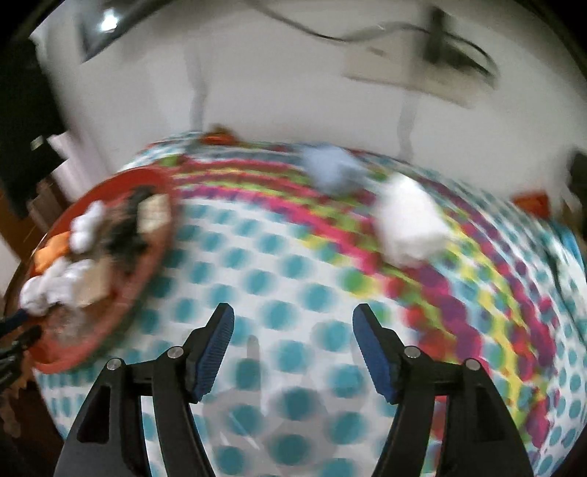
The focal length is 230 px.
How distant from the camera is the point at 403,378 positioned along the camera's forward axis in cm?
6.4

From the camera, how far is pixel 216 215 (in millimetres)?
242

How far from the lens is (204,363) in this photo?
7.0 cm

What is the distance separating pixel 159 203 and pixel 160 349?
15.7 cm

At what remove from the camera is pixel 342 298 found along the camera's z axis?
17.0cm

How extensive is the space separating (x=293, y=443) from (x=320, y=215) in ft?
0.666

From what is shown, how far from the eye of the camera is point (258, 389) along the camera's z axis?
13.0 cm

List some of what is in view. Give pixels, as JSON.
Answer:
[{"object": "tray", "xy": [121, 293]}]

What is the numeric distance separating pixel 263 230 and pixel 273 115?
21.7 centimetres

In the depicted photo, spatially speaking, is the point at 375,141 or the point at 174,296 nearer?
the point at 174,296

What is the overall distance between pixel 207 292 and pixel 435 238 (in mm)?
193

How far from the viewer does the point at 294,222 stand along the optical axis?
0.738 ft

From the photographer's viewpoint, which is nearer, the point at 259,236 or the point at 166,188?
the point at 259,236

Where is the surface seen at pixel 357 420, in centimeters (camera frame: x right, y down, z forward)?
(4.1, 11.0, 11.1)

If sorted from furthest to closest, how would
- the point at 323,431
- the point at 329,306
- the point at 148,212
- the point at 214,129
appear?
the point at 214,129, the point at 148,212, the point at 329,306, the point at 323,431

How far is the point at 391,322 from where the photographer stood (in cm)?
15.2

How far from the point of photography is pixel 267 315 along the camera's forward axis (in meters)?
0.166

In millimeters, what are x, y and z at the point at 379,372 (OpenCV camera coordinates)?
(33, 47, 74)
